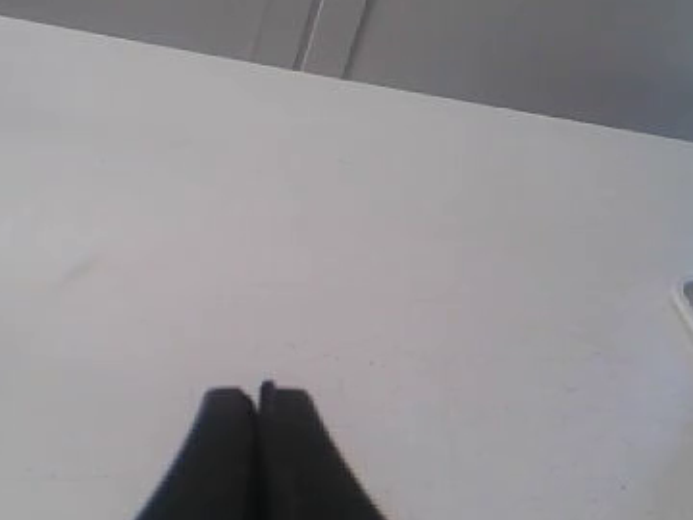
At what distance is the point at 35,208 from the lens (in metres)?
0.478

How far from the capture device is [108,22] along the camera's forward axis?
101.9 centimetres

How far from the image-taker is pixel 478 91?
46.74 inches

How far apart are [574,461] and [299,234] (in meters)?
0.190

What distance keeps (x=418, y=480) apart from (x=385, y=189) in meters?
0.265

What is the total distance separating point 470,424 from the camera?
0.440 meters

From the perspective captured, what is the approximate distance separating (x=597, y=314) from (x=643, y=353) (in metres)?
0.035

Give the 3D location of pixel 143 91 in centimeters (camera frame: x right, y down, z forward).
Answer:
(-14.2, -11.8, 65.0)

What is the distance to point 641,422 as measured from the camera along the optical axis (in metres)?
0.484

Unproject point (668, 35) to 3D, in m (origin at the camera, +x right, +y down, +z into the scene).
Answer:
(0.393, -0.277, 1.209)

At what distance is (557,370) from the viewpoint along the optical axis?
49.9cm

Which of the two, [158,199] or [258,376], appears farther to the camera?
[158,199]

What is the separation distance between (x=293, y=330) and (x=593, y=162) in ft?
1.338

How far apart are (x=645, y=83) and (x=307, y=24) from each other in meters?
0.454

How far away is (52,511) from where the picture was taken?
1.064 feet

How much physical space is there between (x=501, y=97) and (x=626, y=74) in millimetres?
162

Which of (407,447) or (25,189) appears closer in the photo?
(407,447)

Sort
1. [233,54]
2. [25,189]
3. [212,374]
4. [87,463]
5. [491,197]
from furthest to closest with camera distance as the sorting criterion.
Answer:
[233,54], [491,197], [25,189], [212,374], [87,463]

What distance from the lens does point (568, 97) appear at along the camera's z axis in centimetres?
122.4

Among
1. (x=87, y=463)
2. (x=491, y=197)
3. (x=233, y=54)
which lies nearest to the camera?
(x=87, y=463)

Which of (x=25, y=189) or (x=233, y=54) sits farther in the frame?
(x=233, y=54)

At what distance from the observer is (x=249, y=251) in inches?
19.96

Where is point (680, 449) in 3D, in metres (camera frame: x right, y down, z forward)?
(0.155, 0.088, 0.475)
